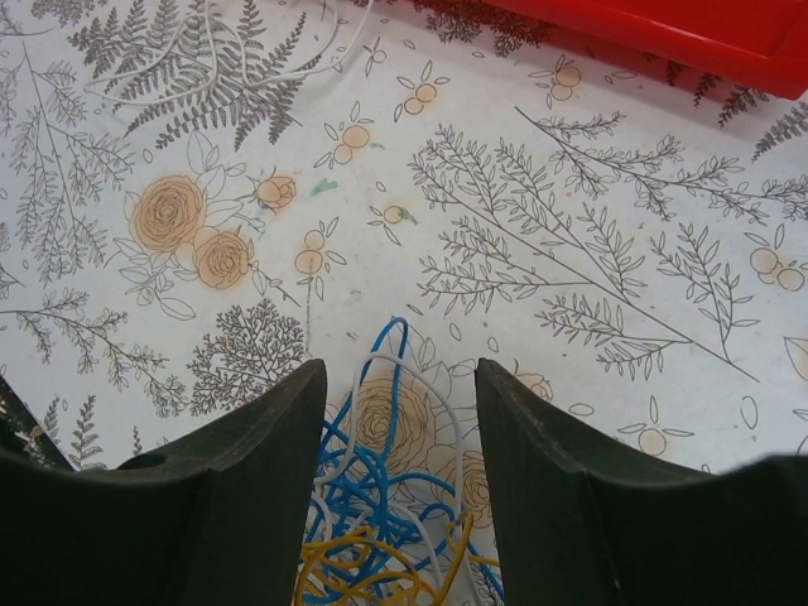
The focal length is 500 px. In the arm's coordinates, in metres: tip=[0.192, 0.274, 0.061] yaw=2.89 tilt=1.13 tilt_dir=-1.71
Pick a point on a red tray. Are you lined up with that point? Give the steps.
Red tray: pixel (750, 43)
Going straight down, the gripper lands at: (428, 386)
Gap right in the image ≈ 0.115 m
Gap up in the image ≈ 0.105 m
Image right, in the arm's axes = (cos(yaw), sin(yaw)) = (cos(2.89), sin(2.89)) = (-0.969, 0.249)
Image up, in the arm's axes = (-sin(yaw), cos(yaw)) = (-0.249, -0.969)
Move = gap right · image right + gap up · image up = 0.115 · (-0.969, 0.249) + 0.105 · (-0.249, -0.969) = (-0.138, -0.073) m
Goal = tip + move = (0.192, 0.274) + (-0.138, -0.073) = (0.054, 0.201) m
Length of the move = √((-0.138)² + (-0.073)²) = 0.156 m
Lined up (within 0.02 m)? 0.156 ≥ 0.02, so no
